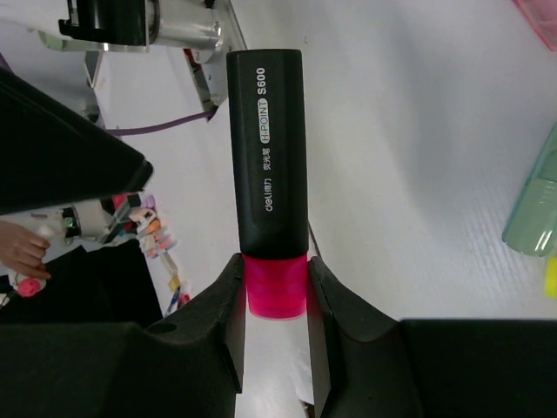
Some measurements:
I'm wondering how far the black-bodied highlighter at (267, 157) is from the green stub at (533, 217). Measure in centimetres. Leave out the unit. 18.5
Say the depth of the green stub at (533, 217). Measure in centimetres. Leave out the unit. 20.8
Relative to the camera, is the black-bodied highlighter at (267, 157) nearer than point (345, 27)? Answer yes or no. Yes
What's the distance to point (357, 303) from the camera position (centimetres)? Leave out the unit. 9.2
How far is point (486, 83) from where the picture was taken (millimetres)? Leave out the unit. 222
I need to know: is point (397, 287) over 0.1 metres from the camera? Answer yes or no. Yes
